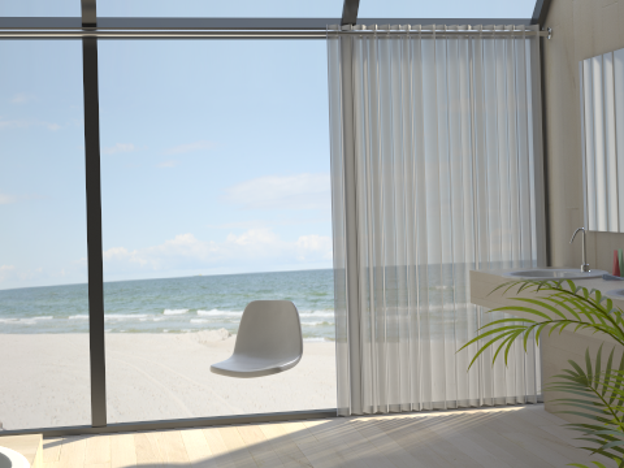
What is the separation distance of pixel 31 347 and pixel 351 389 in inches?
416

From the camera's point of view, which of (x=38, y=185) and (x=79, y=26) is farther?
(x=38, y=185)

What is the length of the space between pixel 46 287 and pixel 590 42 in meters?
11.5

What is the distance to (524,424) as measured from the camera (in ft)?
19.3

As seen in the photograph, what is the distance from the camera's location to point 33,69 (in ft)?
51.9

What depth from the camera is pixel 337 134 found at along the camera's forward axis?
6.08 meters

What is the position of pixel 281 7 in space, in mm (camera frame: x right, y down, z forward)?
(-435, -3239, 16301)

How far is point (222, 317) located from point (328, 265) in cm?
166

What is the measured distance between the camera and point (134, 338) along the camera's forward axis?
16249 millimetres

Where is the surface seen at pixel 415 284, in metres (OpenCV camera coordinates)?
(0.55, 0.27, 6.16)

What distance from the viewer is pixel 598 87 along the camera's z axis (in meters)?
5.63

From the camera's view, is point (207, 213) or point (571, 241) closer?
point (571, 241)

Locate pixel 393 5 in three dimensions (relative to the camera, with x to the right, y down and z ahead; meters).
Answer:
(1.16, -3.26, 16.26)

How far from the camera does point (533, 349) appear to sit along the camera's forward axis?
6.29 m

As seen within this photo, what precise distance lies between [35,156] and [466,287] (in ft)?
35.4

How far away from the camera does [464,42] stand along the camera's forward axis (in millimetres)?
6194

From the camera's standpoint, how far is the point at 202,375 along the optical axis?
16.4m

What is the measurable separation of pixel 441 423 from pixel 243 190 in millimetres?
10614

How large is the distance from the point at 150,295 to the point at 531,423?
10880 mm

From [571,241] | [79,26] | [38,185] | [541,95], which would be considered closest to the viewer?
[571,241]

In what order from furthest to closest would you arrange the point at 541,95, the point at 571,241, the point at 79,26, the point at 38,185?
the point at 38,185 > the point at 541,95 > the point at 79,26 > the point at 571,241

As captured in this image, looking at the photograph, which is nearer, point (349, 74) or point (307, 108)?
point (349, 74)

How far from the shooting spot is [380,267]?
6.14 metres
